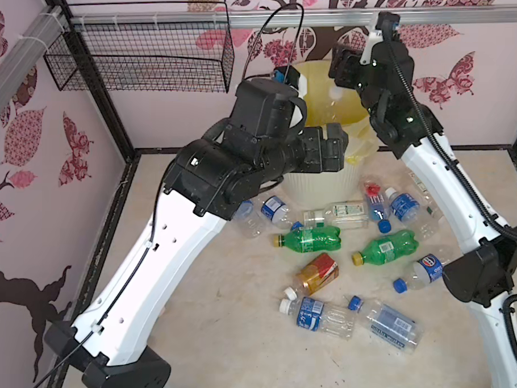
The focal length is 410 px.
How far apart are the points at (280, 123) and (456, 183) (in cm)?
28.9
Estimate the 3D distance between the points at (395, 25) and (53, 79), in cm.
69.6
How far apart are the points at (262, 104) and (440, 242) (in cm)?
74.1
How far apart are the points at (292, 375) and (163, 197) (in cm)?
55.7
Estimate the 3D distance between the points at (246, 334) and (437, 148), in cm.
56.6
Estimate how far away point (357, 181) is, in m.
1.109
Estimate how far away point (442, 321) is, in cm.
90.7
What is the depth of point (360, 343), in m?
0.872
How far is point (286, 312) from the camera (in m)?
0.878
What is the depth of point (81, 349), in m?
0.402
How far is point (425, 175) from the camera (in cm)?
62.8
